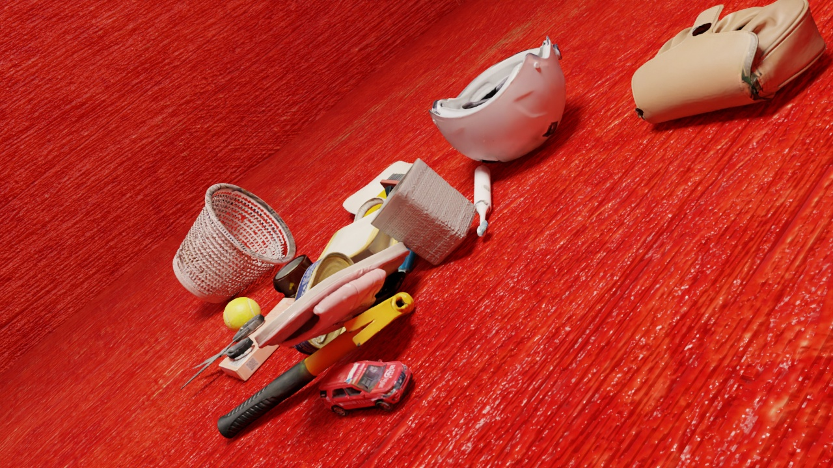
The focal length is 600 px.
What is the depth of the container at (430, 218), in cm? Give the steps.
Opposite edges: (393, 189), (464, 240)
Physical span: about 12.3 cm
Apparent span = sqrt((464 - 393)^2 + (240 - 189)^2) = 87 px
Depth = focal length * physical span / apparent span = 600 * 12.3 / 87 = 84.8 cm
